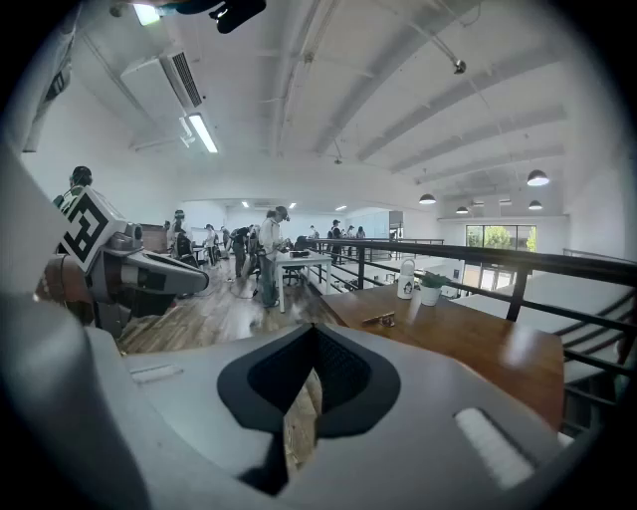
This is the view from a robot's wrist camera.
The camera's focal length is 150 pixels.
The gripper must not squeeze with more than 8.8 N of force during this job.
<question>What's the range from the camera to the spot @ 379,320? (in m)</question>
<answer>It's roughly 0.53 m from the lens.</answer>
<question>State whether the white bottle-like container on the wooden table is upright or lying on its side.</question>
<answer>It is standing upright.</answer>
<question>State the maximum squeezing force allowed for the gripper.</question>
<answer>The gripper may squeeze with at most 8.8 N of force.</answer>
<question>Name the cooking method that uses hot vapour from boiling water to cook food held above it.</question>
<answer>steaming</answer>
<question>Distance of the surface at 385,157 from the lens? (in m)</question>
<answer>It's about 3.95 m away.</answer>
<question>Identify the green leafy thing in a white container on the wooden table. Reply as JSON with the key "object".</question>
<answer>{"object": "potted plant"}</answer>
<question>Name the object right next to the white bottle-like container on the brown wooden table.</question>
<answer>a small potted plant</answer>
